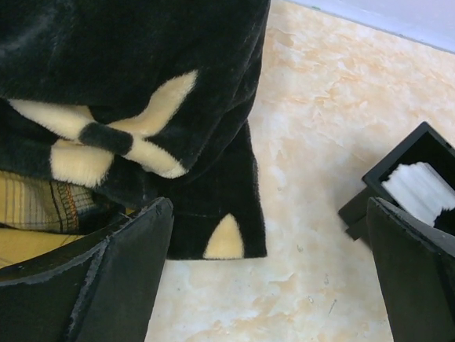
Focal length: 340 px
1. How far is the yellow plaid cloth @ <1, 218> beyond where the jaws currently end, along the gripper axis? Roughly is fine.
1 centimeter
